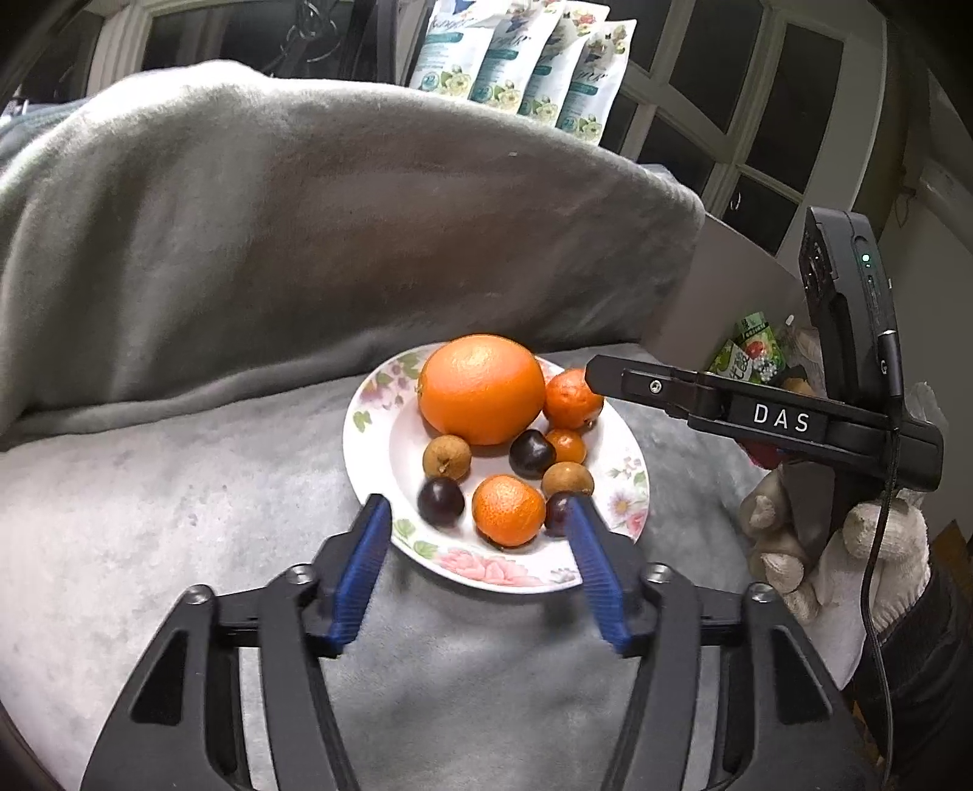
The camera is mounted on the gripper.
Q: In m, what is the displacement from the camera's optical center to the dark plum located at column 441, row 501? Use the axes x right, y down, z forward.
A: (-0.018, 0.046, 0.176)
